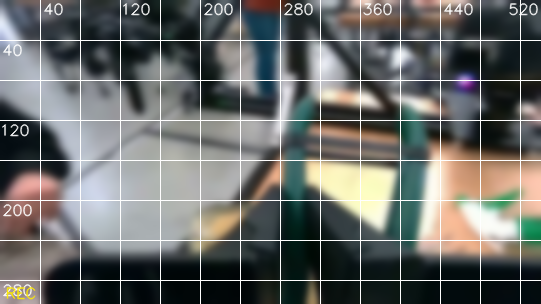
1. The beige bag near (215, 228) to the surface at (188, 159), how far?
approx. 1839 mm
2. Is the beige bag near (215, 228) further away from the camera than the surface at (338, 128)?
nope
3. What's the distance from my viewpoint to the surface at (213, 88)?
approx. 688 mm
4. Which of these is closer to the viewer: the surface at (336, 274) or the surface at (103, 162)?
the surface at (336, 274)
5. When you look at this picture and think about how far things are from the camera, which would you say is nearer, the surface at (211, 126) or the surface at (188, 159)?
the surface at (188, 159)
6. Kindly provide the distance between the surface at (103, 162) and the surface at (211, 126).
approx. 858 mm
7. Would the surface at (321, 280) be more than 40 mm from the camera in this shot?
yep
